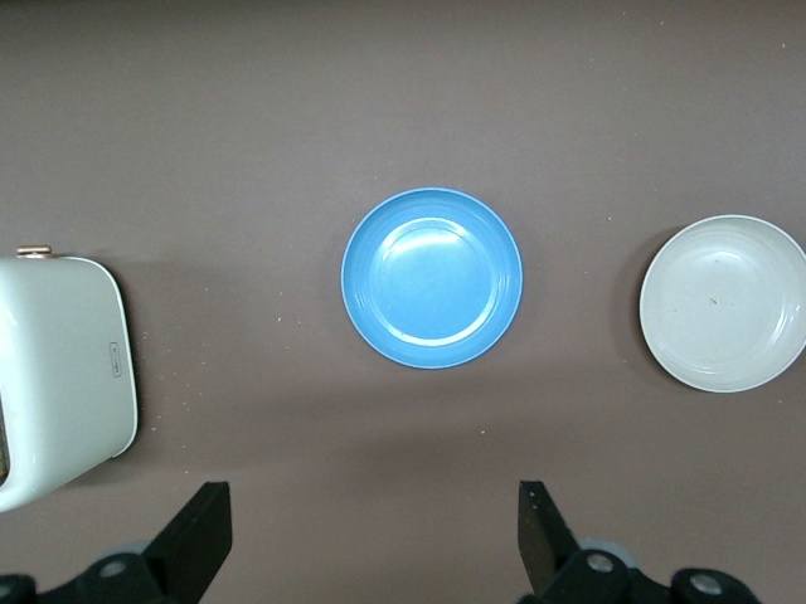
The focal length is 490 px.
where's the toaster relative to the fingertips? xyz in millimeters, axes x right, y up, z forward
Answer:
-302, -21, 282
